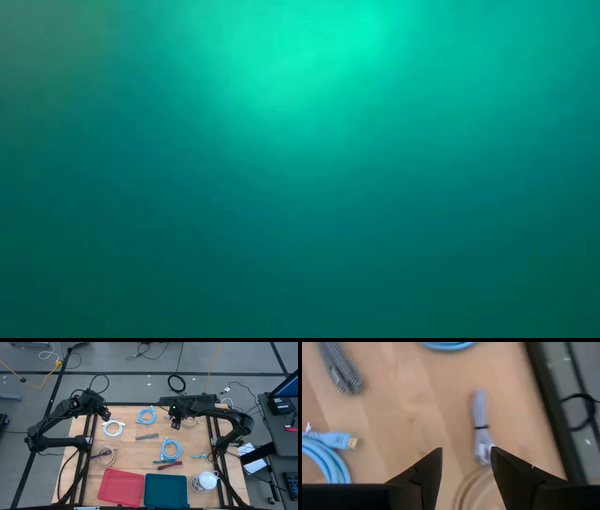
### The beige coil at <474, 487>: how do the jaws need to move on all three axes to get there?
1: left: 22 mm; down: 101 mm; forward: 74 mm
2: left: 22 mm; up: 101 mm; forward: 74 mm
3: right: 22 mm; down: 101 mm; forward: 74 mm
4: right: 22 mm; up: 101 mm; forward: 74 mm
3: right: 22 mm; down: 101 mm; forward: 74 mm

